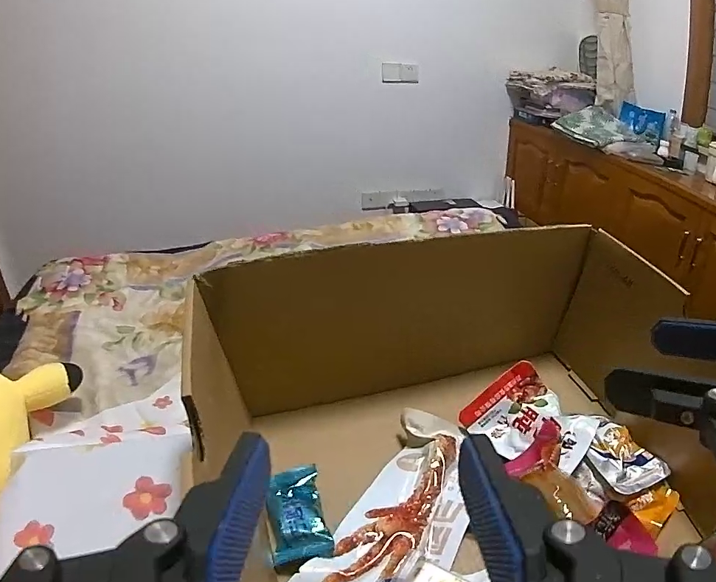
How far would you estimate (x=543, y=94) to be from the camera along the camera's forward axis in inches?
68.69

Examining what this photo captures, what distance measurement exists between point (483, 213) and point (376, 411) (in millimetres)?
1202

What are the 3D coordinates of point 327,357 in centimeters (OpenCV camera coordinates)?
(-2.1, 4.6, 31.4)

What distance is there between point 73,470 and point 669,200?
1.63 metres

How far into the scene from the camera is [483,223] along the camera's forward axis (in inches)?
53.46

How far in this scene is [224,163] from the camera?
182.2cm

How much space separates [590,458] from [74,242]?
2100 millimetres

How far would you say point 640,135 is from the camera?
1531 millimetres

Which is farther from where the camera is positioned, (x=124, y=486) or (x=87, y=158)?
(x=87, y=158)

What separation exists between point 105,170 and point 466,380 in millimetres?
1843

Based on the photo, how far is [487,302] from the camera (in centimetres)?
33.3

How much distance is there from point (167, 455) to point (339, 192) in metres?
1.84

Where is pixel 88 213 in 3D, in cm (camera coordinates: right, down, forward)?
(-118.1, -36.1, 171.8)

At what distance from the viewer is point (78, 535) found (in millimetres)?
222

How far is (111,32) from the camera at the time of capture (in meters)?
1.39

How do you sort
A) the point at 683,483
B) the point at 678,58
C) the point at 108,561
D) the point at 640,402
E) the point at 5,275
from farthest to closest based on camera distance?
the point at 5,275 > the point at 678,58 > the point at 683,483 > the point at 640,402 > the point at 108,561

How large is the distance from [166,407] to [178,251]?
0.64 m

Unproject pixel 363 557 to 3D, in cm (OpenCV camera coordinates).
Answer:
(0.2, 13.9, 20.9)

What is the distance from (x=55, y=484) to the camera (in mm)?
255

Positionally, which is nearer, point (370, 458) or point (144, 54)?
point (370, 458)

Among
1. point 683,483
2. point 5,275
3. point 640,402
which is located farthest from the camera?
point 5,275

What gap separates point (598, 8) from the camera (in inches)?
60.50

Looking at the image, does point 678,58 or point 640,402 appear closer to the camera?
point 640,402
